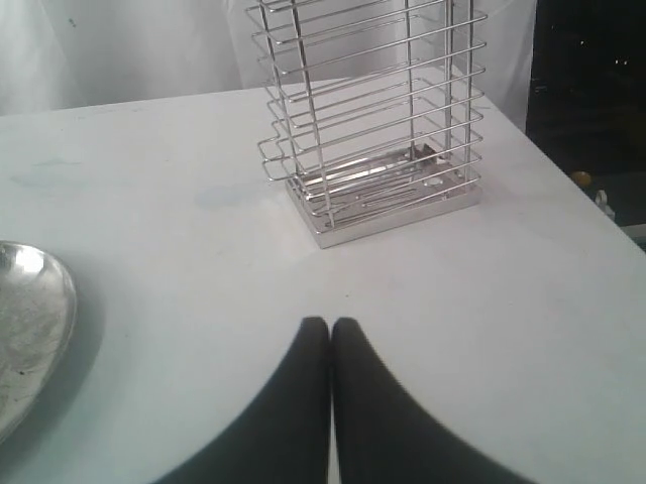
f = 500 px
### the depth at the holder @ [369, 121] (centimeters)? Leave out the unit.
63.2

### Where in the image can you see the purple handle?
purple handle not visible

### Checking: how far is the surface at [159, 276] from my camera right now (centimeters)? Leave out the unit.
41.0

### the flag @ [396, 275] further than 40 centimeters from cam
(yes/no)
not in view

### Kindly provide the distance between the surface at [521, 329] and the surface at [307, 310]. I need it in centimeters. Leave out the unit.
15.0

